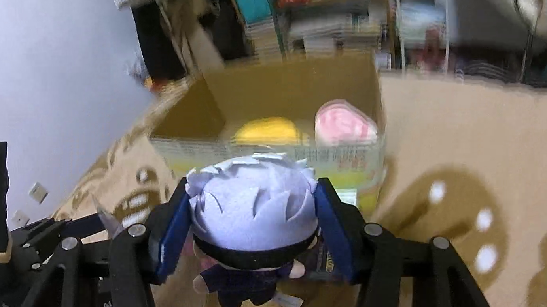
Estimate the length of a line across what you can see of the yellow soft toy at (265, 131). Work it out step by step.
Physical size ≈ 8.1 cm
Edge pixels: (236, 131), (299, 131)
Size in pixels = 299 - 236 = 63 px
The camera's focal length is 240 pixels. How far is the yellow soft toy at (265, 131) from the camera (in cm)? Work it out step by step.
Depth = focal length × physical size / size in pixels = 240 × 8.1 / 63 = 30.9 cm
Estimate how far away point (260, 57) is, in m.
1.20
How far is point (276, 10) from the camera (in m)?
0.98
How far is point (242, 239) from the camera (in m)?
0.09
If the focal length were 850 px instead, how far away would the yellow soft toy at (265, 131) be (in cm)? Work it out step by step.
Depth = focal length × physical size / size in pixels = 850 × 8.1 / 63 = 109.3 cm
